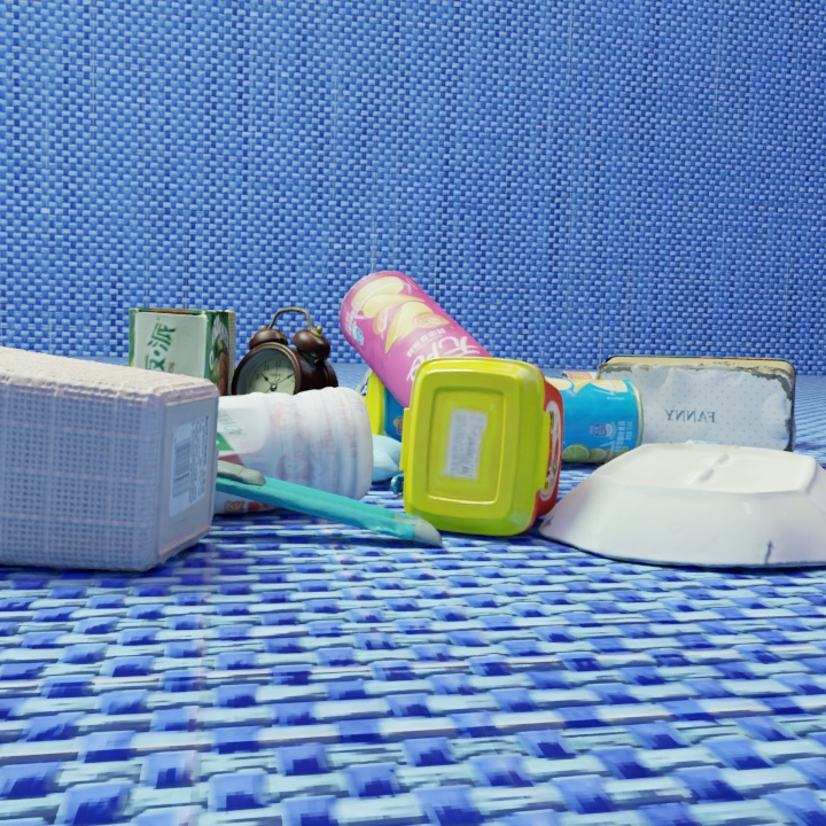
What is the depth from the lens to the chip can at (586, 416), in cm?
82.5
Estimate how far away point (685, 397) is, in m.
0.872
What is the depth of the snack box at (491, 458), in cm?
57.2
